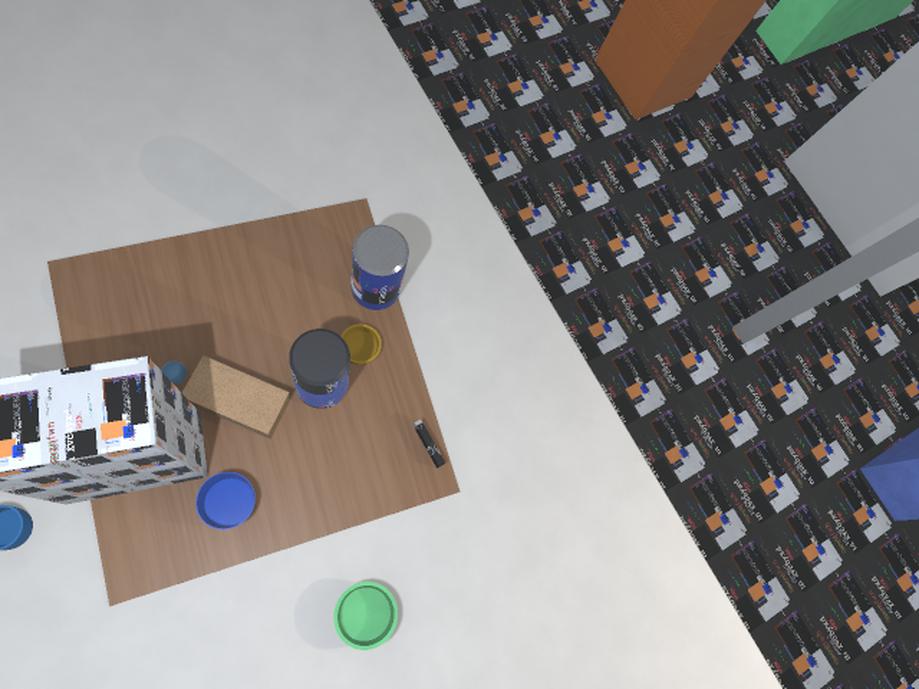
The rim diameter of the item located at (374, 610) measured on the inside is 2.5 in.
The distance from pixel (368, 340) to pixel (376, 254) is 5.4 in.
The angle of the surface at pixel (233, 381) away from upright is 90°.
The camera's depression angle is 69°.
